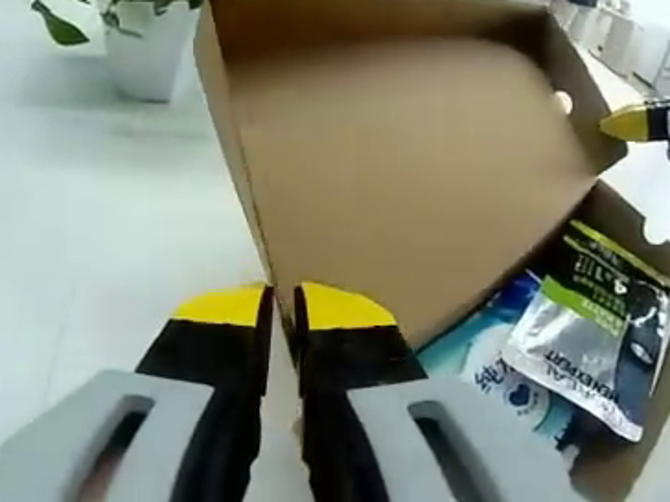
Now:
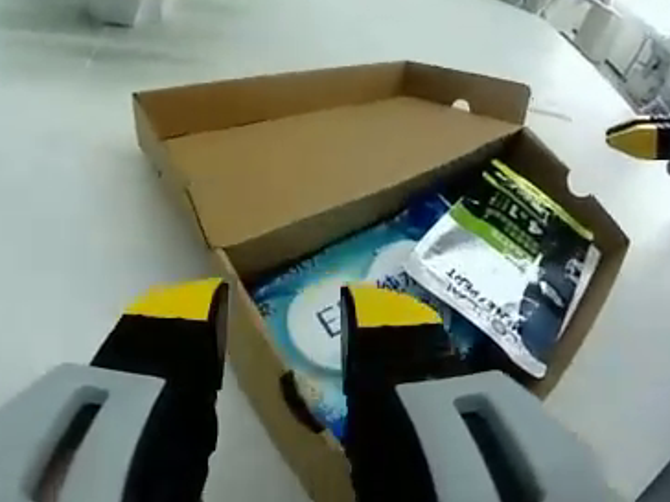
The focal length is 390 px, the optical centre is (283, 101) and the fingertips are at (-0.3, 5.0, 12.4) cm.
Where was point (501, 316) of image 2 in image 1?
[599, 388]
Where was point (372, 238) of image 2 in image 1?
[467, 328]
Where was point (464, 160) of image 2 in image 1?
[550, 230]
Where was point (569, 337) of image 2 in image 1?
[660, 392]
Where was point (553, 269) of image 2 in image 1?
[639, 326]
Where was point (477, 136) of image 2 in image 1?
[557, 200]
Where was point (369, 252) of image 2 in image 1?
[464, 344]
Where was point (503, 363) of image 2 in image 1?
[601, 434]
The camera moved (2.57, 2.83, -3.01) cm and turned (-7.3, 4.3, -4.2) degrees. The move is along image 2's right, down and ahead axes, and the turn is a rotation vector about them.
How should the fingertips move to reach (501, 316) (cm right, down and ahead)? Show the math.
Match in image 1: (599, 388)
Lens distortion: too large to triangulate
Estimated depth ≈ 17.5 cm
Right of the camera ≈ 12.7 cm
Down from the camera ≈ 12.5 cm
From the fingertips = (right, down, depth) − fingertips = (12.7, 12.5, 17.5) − (-0.3, 5.0, 12.4) = (13.0, 7.5, 5.1) cm
Between the fingers? no
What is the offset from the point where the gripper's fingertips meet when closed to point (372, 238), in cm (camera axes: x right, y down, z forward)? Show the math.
Match in image 1: (467, 328)
Lens distortion: too large to triangulate
Estimated depth ≈ 23.1 cm
Right of the camera ≈ 5.6 cm
Down from the camera ≈ 8.6 cm
From the fingertips = (right, down, depth) − fingertips = (5.6, 8.6, 23.1) − (-0.3, 5.0, 12.4) = (5.9, 3.6, 10.7) cm
Between the fingers? no
